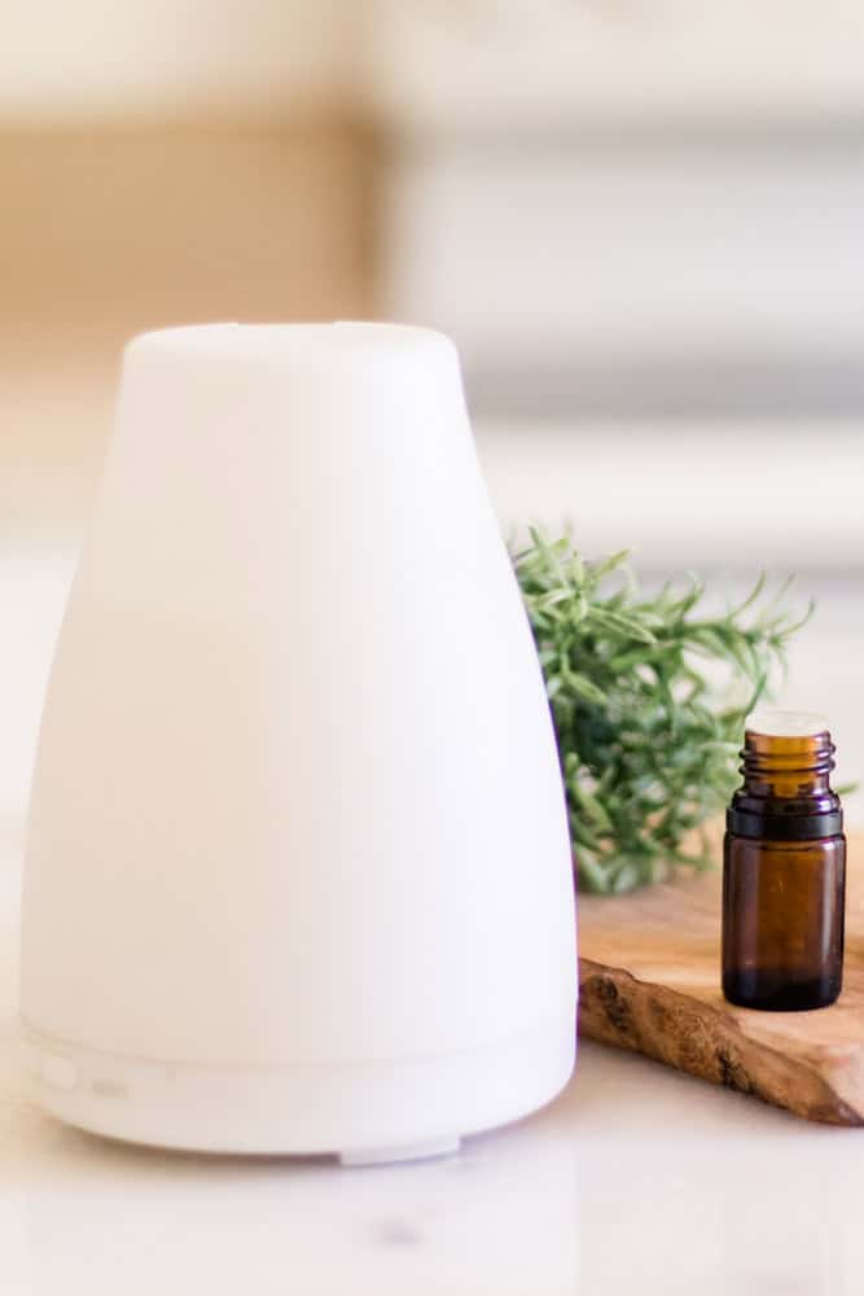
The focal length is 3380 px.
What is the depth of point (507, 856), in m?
0.57
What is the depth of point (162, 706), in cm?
55.7
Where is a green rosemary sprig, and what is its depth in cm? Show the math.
Position in the image: (644, 705)
Endpoints: (626, 552), (657, 879)
Size in the image = √((657 - 626)² + (879 - 552)²) = 328 px
Actual size ≈ 7.0 cm
Distance = focal length × actual size / size in the image = 3380 × 7.0 / 328 = 72.1 cm
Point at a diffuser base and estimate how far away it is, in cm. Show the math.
Position in the image: (305, 1095)
Endpoints: (36, 1099), (561, 1087)
Size in the image = √((561 - 36)² + (1099 - 1087)²) = 525 px
Actual size ≈ 8.8 cm
Distance = focal length × actual size / size in the image = 3380 × 8.8 / 525 = 56.7 cm
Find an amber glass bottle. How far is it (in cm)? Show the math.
Position in the image: (785, 868)
Endpoints: (780, 1008), (788, 713)
Size in the image = √((788 - 780)² + (1008 - 713)²) = 295 px
Actual size ≈ 5.4 cm
Distance = focal length × actual size / size in the image = 3380 × 5.4 / 295 = 61.9 cm
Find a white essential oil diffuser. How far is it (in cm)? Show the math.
Position in the image: (299, 771)
Endpoints: (293, 331), (299, 1147)
Size in the image = √((299 - 293)² + (1147 - 331)²) = 816 px
Actual size ≈ 13.5 cm
Distance = focal length × actual size / size in the image = 3380 × 13.5 / 816 = 55.9 cm
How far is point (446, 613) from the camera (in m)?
0.56
